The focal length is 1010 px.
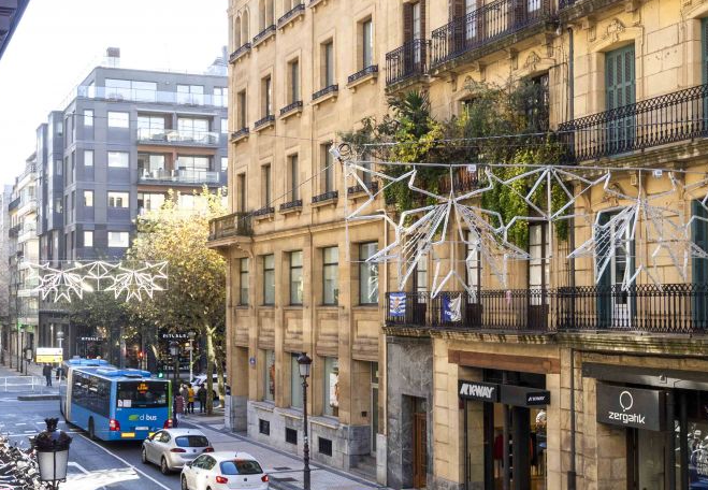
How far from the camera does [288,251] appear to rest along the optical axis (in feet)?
126

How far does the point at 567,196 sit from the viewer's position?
75.3 ft

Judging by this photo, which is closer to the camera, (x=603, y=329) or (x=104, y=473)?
(x=603, y=329)

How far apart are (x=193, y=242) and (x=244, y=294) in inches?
338

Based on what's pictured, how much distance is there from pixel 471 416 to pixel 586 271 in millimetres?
6161

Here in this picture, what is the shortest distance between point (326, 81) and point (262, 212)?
6418 mm

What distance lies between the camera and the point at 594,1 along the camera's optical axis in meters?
22.7

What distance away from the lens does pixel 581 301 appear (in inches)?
900

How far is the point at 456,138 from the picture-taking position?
2583cm

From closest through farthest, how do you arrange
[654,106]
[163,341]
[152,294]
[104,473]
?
[654,106]
[104,473]
[152,294]
[163,341]

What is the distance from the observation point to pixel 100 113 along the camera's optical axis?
3073 inches

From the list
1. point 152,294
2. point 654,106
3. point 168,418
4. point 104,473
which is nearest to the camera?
point 654,106

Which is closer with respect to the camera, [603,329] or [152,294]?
[603,329]

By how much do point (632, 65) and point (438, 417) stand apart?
1094 cm

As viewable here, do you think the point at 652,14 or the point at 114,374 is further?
the point at 114,374

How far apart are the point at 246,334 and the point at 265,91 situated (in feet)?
33.0

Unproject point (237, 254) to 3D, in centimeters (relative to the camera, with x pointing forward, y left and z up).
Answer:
(4294, 498, -39)

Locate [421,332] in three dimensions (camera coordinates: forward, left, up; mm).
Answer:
(28556, -1864, -2463)

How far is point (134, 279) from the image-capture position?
1959 inches

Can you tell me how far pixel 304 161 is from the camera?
36903 millimetres

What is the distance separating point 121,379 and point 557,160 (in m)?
21.1

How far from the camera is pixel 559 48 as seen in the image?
2440 centimetres

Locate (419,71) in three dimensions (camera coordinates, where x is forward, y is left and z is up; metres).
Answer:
(29.53, -1.84, 4.98)
